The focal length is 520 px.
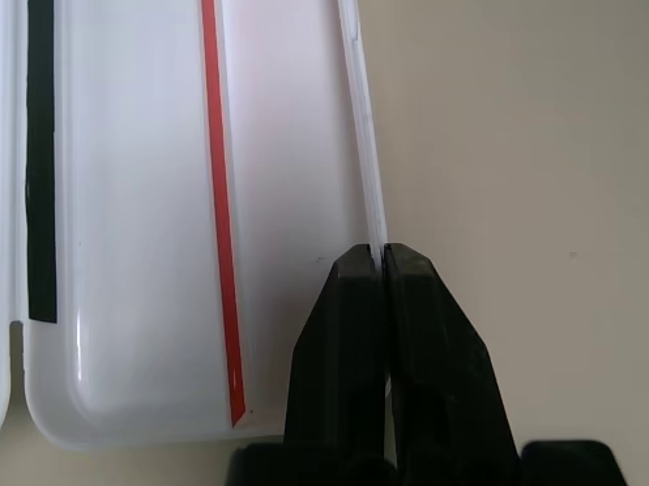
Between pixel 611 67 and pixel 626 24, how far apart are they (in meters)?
0.01

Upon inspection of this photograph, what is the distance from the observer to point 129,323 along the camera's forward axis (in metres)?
0.12

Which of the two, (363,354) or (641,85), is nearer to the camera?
(363,354)

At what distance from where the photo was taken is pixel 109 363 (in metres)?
0.12

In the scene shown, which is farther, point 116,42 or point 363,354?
point 116,42

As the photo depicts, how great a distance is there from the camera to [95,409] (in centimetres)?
12.1

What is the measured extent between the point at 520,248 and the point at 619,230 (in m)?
0.02

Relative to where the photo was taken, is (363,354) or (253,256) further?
(253,256)

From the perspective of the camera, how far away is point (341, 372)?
79 millimetres

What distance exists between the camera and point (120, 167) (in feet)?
0.43

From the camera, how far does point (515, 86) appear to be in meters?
0.13

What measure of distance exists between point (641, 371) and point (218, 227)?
0.348ft

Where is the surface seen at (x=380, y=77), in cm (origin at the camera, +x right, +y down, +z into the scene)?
(1.5, -4.4, 13.5)

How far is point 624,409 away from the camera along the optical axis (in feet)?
0.38

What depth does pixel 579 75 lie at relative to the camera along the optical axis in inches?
5.15

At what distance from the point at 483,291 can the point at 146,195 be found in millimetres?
86

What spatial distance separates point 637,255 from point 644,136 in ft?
0.10

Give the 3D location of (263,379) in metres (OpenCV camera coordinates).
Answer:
(-0.014, 0.032, 0.121)

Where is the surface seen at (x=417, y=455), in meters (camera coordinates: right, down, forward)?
(0.012, 0.027, 0.064)

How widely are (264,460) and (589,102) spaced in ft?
0.39

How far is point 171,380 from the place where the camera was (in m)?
0.12
